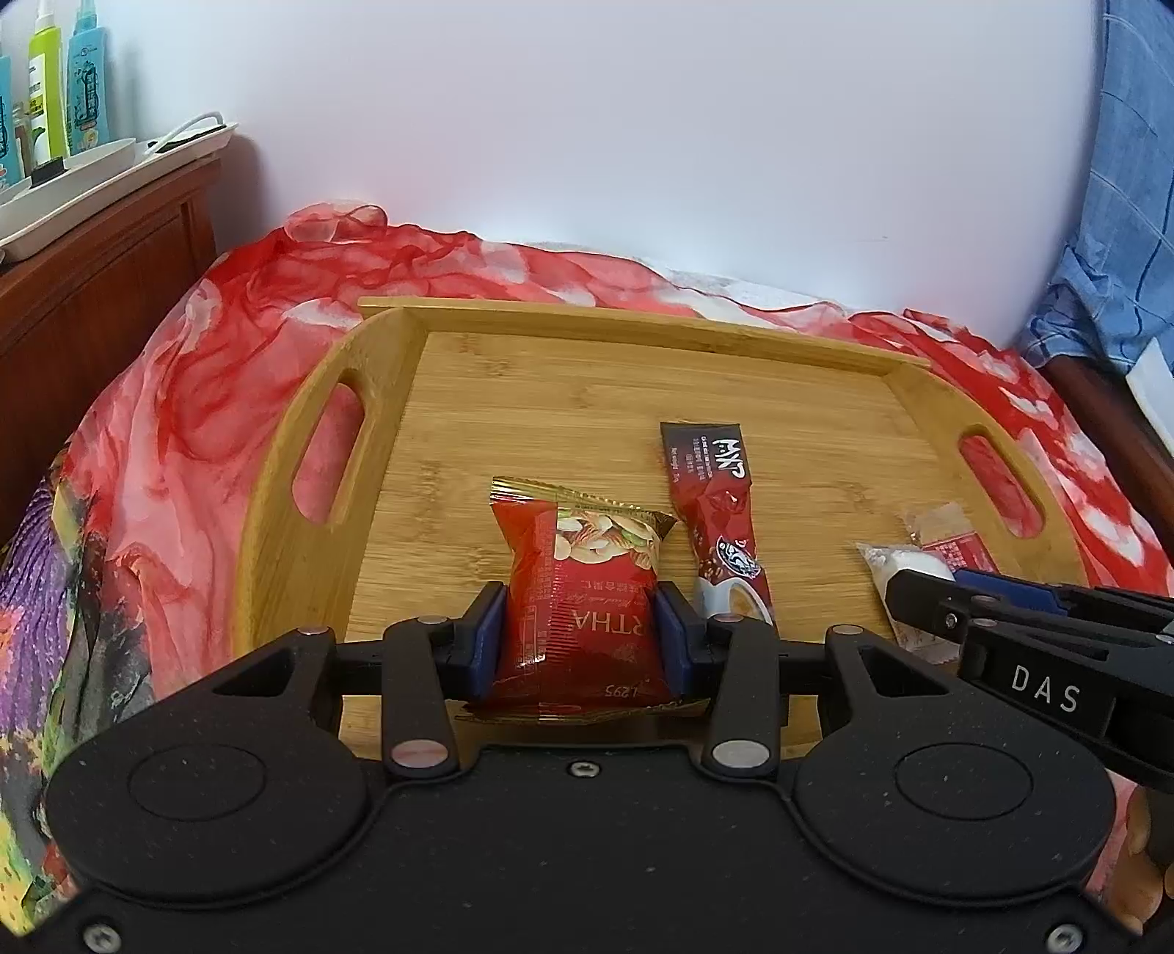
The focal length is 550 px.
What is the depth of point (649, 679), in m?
0.12
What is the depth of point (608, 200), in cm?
49.8
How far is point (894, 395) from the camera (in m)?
0.33
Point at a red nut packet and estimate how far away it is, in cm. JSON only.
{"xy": [581, 588], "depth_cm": 13.7}
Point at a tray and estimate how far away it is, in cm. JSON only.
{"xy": [558, 395], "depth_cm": 27.1}
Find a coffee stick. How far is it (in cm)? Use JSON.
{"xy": [716, 514], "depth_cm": 19.1}
